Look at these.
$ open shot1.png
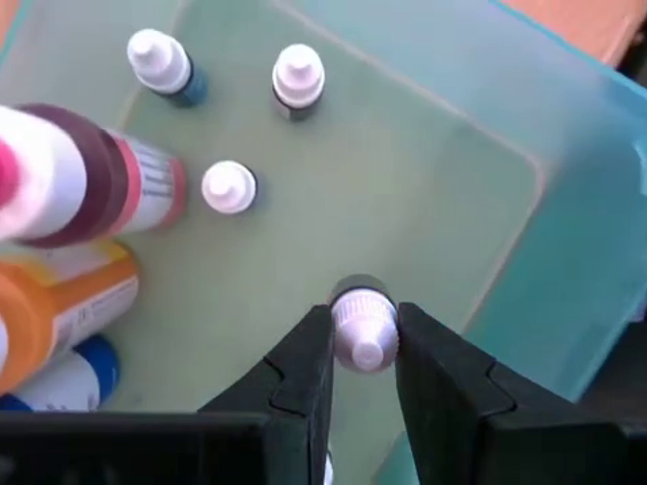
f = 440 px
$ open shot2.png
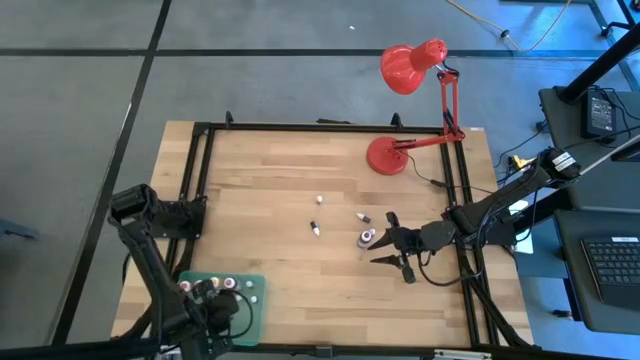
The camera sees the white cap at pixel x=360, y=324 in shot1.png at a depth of 9.1 cm.
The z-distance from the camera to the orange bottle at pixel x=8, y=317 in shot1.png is 10.1 cm.
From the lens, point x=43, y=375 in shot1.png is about 13.7 cm away.
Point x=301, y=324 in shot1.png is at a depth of 9.2 cm.
